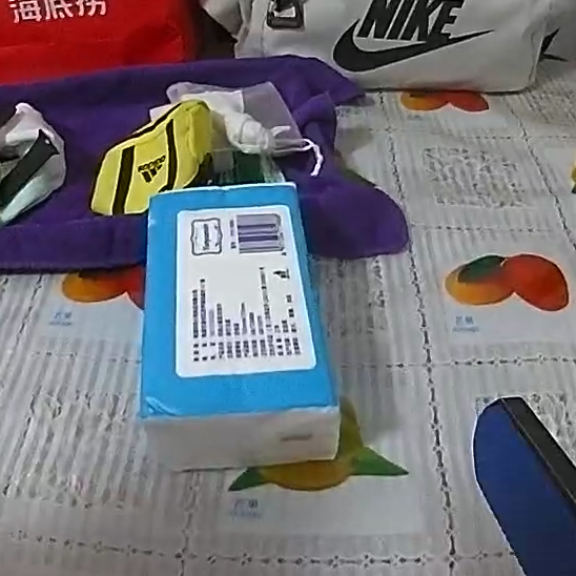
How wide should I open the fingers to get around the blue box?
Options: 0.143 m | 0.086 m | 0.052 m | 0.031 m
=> 0.086 m
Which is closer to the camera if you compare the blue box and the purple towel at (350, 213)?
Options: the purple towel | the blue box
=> the blue box
